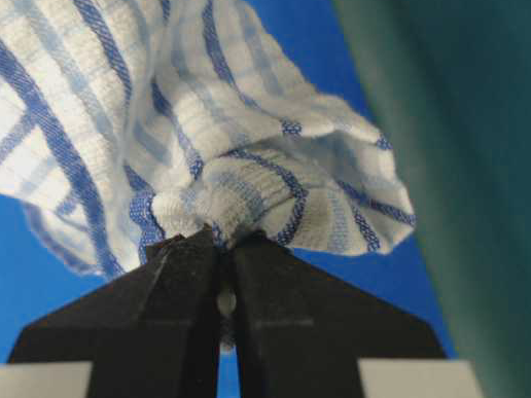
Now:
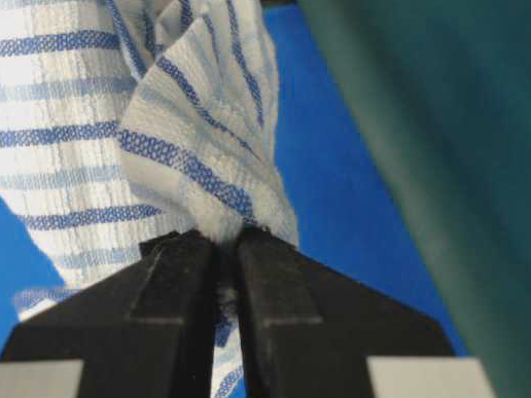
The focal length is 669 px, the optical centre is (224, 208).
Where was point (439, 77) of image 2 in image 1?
[444, 30]
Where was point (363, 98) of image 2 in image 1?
[361, 38]
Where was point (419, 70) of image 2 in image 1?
[423, 19]
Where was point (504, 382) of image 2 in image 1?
[463, 333]
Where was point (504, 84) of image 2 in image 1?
[511, 50]
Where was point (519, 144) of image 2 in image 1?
[515, 111]
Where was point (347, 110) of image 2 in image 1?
[342, 49]
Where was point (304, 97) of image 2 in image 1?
[301, 30]
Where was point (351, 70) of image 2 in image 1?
[351, 7]
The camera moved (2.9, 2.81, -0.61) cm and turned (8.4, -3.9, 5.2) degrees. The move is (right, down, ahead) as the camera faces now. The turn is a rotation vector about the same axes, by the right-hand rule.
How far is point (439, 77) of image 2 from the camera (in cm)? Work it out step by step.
Match in image 1: (444, 30)
Lens distortion: small
Corrected for the turn = (444, 30) rotated by (-8.4, 3.9, -5.2) degrees = (475, 108)
Shift in x = 475 − 439 = 36 px
Pixels from centre = 475 − 224 = 251 px
Depth = (focal length × move right − pixels from centre × move ahead) / shift = (669 × 2.9 − 251 × (-0.61)) / 36 = (1940.1 − (-153.11)) / 36 = 2093.21 / 36 = 58.1 cm
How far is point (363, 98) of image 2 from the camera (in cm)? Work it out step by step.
Match in image 1: (361, 38)
Lens distortion: small
Corrected for the turn = (361, 38) rotated by (-8.4, 3.9, -5.2) degrees = (393, 124)
Shift in x = 393 − 363 = 30 px
Pixels from centre = 393 − 224 = 169 px
Depth = (focal length × move right − pixels from centre × move ahead) / shift = (669 × 2.9 − 169 × (-0.61)) / 30 = (1940.1 − (-103.09)) / 30 = 2043.19 / 30 = 68.1 cm
